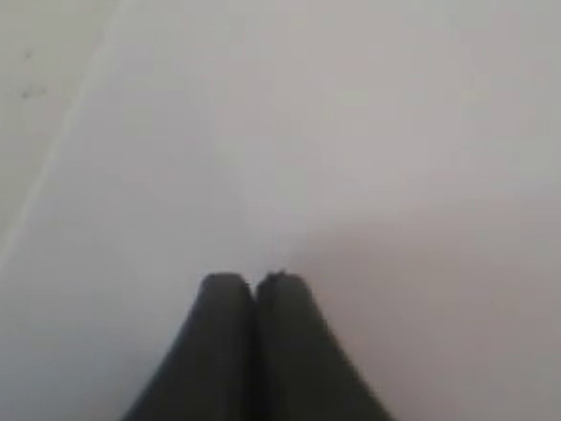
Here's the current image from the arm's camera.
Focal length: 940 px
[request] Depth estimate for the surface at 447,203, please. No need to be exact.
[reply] 15 cm.
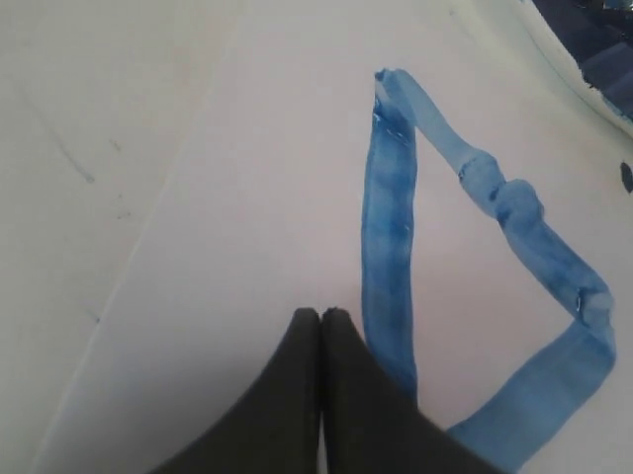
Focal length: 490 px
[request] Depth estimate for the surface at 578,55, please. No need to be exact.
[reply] 24 cm.
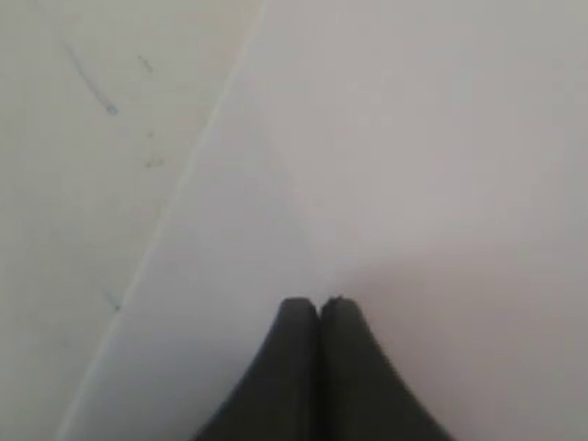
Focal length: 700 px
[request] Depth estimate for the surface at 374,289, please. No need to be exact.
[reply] 14 cm.
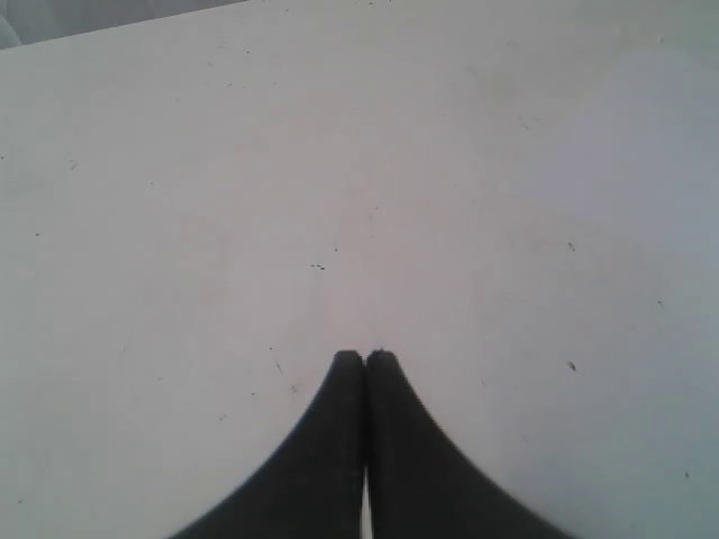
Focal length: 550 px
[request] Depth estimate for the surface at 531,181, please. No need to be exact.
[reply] 36 cm.
